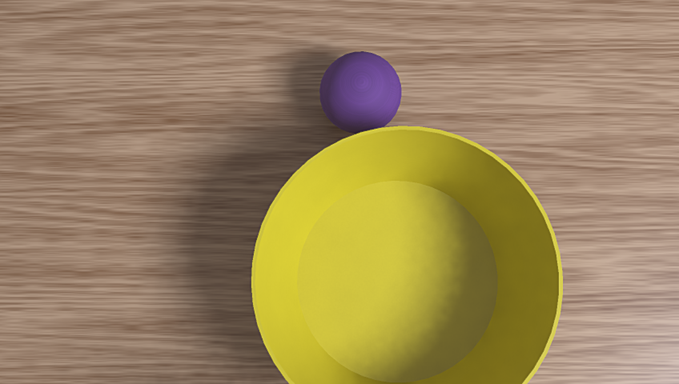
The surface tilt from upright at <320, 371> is 17 degrees.
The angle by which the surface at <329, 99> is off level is 56 degrees.
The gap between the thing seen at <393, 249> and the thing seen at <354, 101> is 1.4 centimeters.
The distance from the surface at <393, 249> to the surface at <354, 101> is 7.7 centimeters.
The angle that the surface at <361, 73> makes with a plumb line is 78 degrees.
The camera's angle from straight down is 7 degrees.
